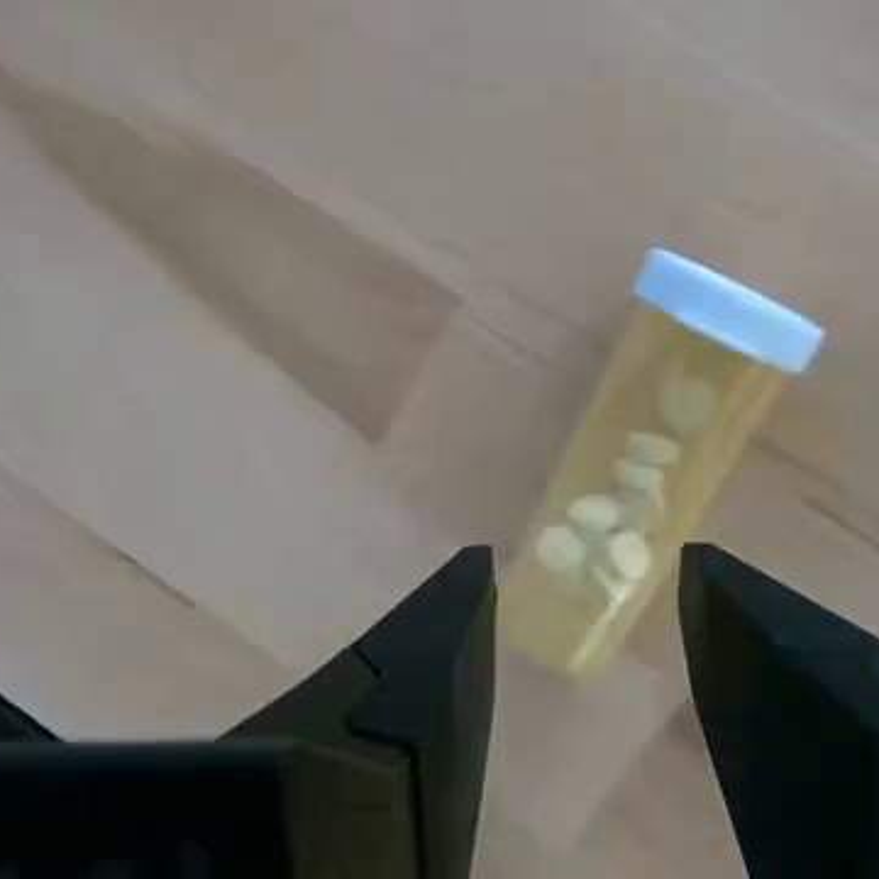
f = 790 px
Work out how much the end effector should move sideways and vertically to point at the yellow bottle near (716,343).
Right 0.017 m, then up 0.029 m.
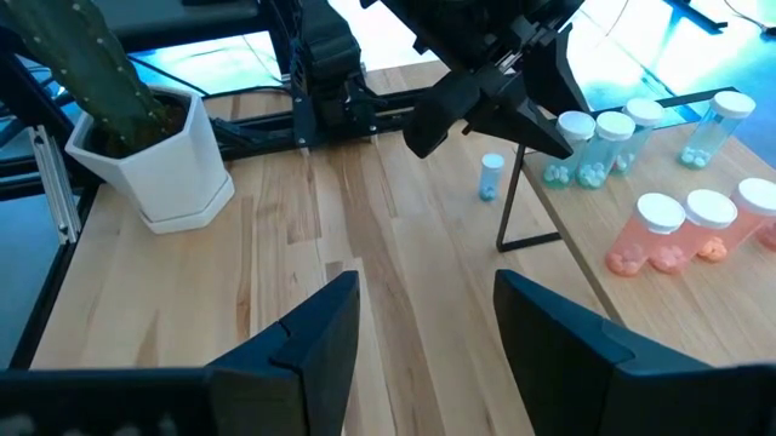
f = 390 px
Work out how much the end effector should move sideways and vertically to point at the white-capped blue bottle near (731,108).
Right 0.242 m, then up 0.030 m.
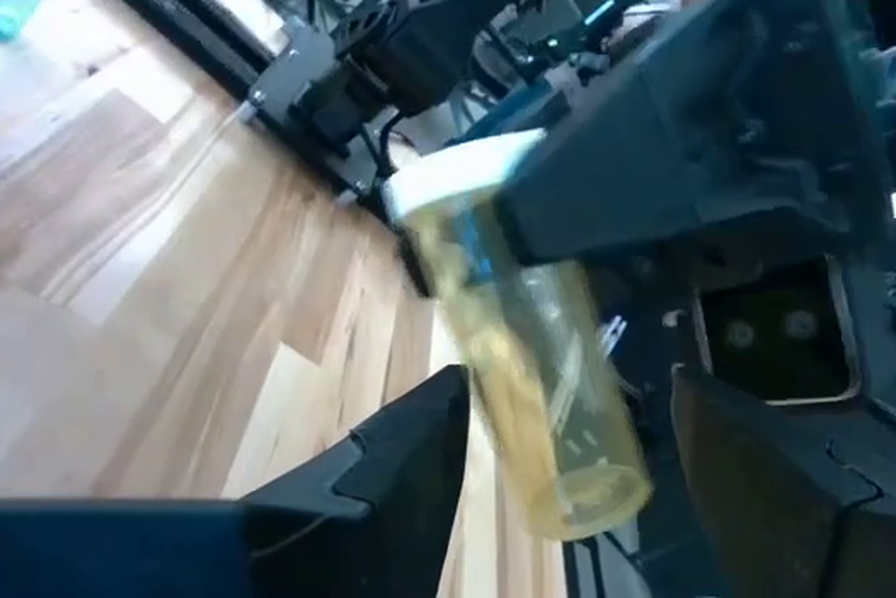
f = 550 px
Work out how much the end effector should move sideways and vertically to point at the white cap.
Left 0.021 m, then up 0.043 m.
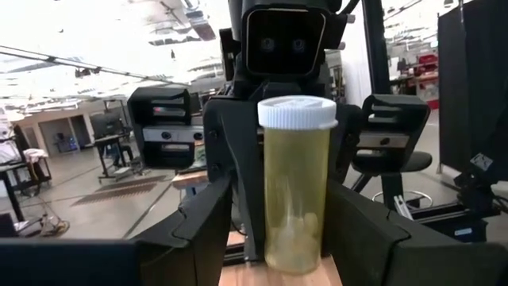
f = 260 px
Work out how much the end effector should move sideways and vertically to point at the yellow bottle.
Right 0.003 m, then up 0.036 m.
